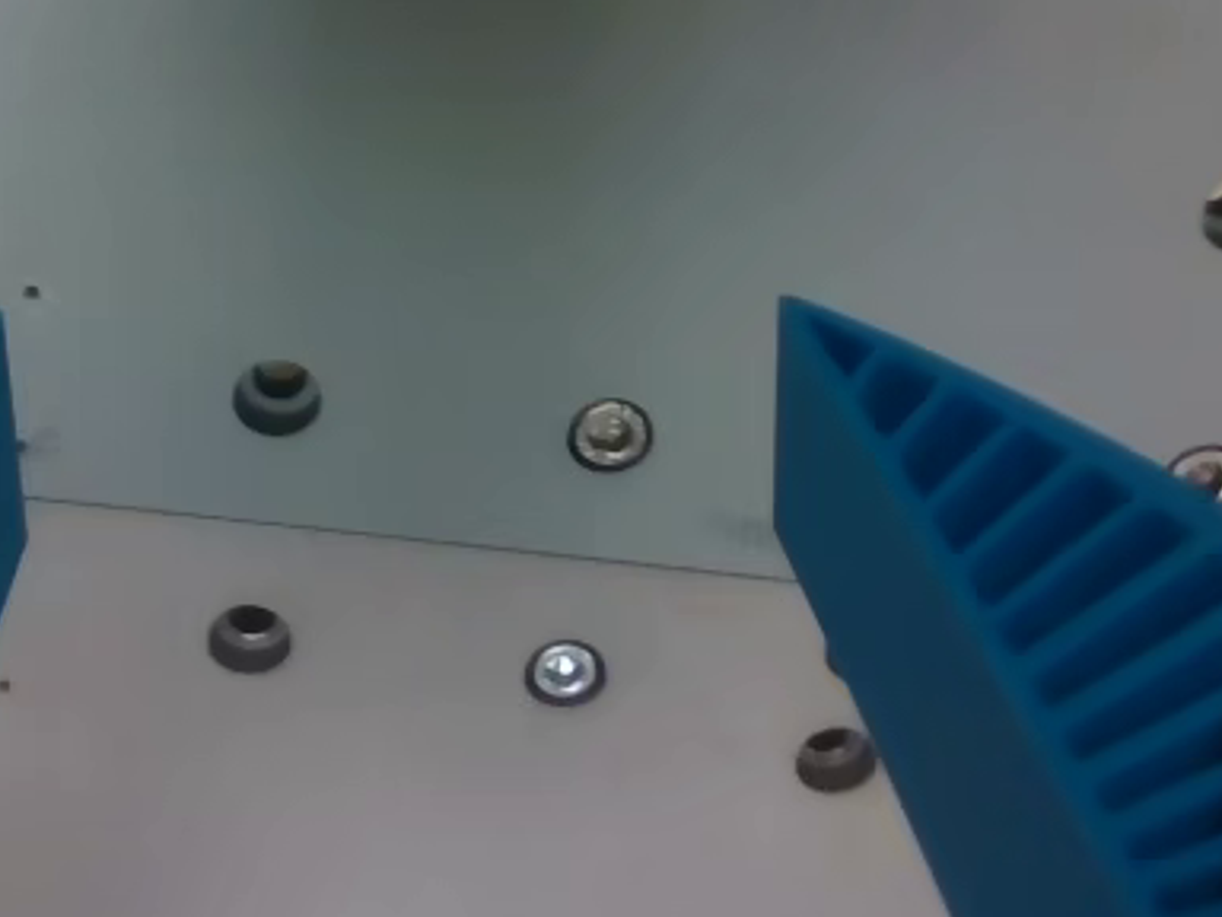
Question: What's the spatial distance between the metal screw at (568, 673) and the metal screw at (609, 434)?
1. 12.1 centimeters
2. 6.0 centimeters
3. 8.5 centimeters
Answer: 2.

